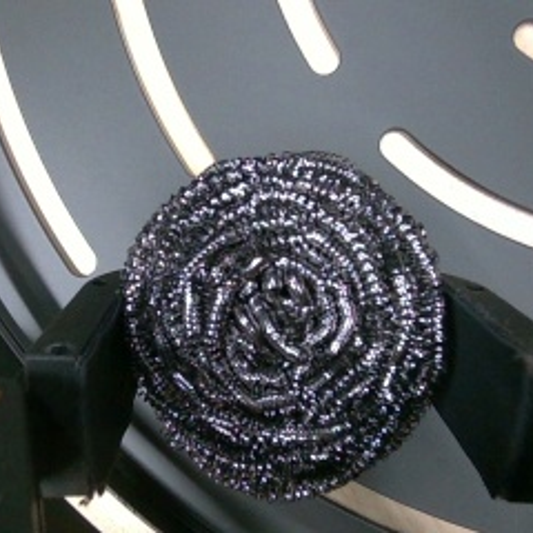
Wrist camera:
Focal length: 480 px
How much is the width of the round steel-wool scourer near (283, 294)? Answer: Around 0.047 metres across.
